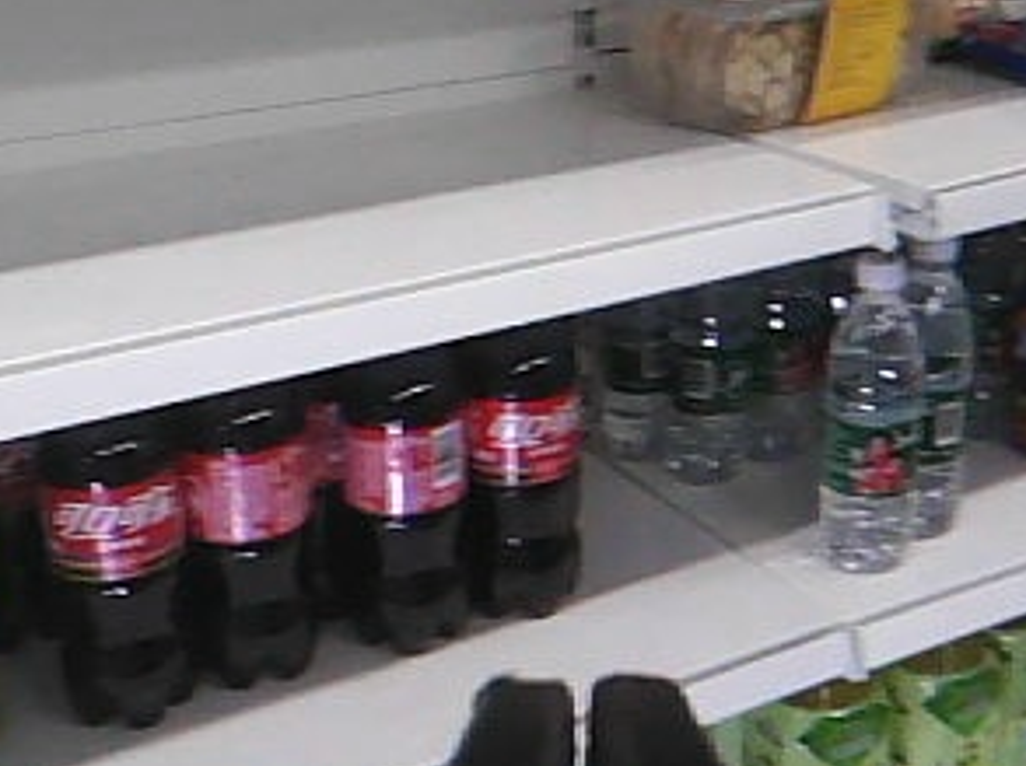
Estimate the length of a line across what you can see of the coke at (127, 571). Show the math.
Real span ≈ 6.7 cm
Endpoints: (54, 582), (175, 565)
Span in pixels = √((175 − 54)² + (582 − 565)²) = 122 px
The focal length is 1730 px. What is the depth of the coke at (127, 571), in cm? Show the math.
Depth = focal length × real span ÷ span in pixels = 1730 × 6.7 ÷ 122 = 95.0 cm
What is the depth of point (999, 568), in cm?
120.9
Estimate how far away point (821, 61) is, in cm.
113.3
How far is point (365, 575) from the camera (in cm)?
109.1
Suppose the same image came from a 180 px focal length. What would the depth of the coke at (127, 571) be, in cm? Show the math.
Depth = focal length × real span ÷ span in pixels = 180 × 6.7 ÷ 122 = 9.9 cm
